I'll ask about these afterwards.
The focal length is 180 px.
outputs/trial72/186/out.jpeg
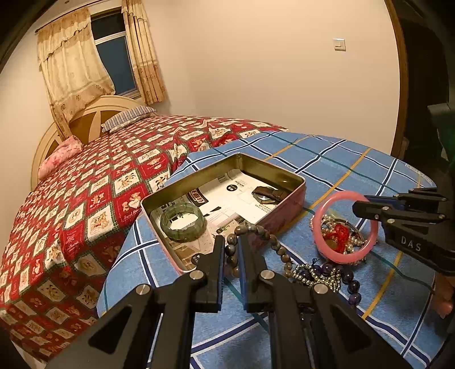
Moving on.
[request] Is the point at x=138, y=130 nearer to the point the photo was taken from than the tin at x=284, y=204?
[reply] No.
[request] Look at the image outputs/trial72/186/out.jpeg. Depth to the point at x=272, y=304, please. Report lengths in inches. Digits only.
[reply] 2.4
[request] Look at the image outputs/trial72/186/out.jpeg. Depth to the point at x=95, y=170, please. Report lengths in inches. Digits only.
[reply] 23.4
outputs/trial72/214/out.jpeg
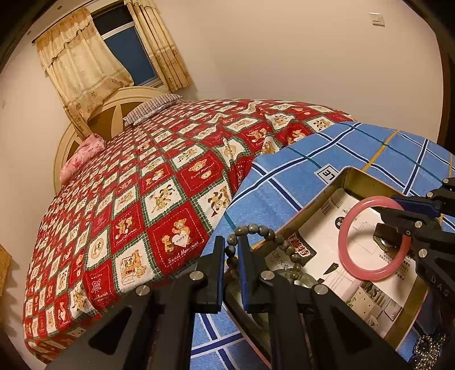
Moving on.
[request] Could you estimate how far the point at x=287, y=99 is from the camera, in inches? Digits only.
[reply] 54.1
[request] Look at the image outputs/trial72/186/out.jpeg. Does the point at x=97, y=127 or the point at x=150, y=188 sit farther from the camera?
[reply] point at x=97, y=127
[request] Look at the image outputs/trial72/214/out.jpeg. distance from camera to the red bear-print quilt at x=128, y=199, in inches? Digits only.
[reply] 14.2
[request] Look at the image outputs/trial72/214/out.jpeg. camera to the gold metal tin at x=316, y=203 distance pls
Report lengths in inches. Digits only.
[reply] 6.4
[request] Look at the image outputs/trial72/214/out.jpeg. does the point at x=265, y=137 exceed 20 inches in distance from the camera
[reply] No.
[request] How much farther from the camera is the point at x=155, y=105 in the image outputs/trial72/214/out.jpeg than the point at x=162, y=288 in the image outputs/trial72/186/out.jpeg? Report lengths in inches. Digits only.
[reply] 54.5
